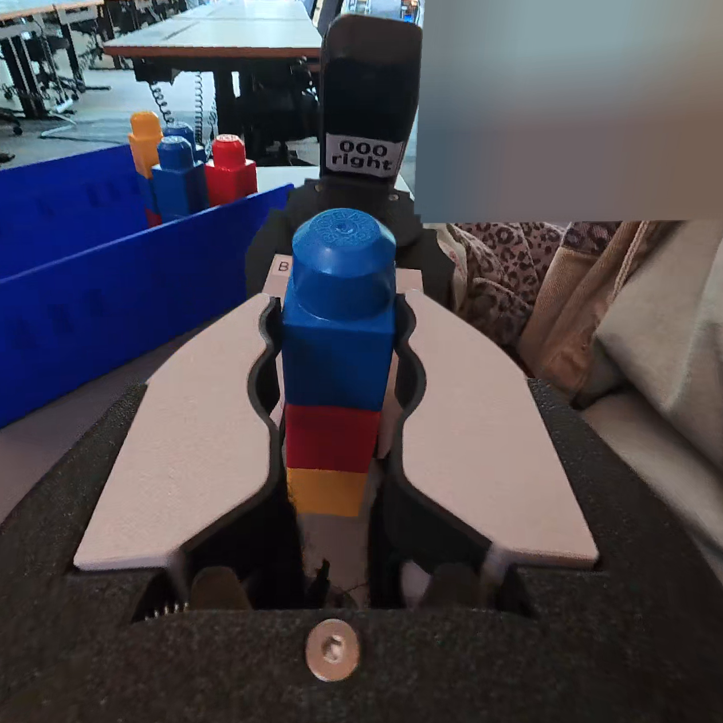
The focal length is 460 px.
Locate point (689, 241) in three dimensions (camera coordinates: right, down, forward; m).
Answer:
(0.174, -0.066, 0.256)

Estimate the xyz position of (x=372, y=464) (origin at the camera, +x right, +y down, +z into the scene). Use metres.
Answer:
(0.005, 0.061, 0.291)

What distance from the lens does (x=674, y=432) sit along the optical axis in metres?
0.264

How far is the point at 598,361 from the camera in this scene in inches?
12.18

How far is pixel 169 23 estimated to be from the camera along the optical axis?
2006mm

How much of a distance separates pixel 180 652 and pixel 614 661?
4.8cm

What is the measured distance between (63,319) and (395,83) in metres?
0.248

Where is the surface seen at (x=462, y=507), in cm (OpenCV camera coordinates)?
(1.4, 2.1, 7.2)

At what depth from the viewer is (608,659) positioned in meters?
0.056

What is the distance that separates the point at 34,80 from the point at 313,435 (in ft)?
15.075

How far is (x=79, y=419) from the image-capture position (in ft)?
1.003

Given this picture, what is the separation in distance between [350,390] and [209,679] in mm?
88

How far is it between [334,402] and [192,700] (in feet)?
0.302

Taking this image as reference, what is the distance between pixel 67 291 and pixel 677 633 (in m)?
0.322

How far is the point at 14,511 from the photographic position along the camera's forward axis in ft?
0.223

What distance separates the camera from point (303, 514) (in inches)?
10.40

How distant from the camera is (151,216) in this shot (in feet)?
1.524

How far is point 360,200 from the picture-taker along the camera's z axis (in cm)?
24.1
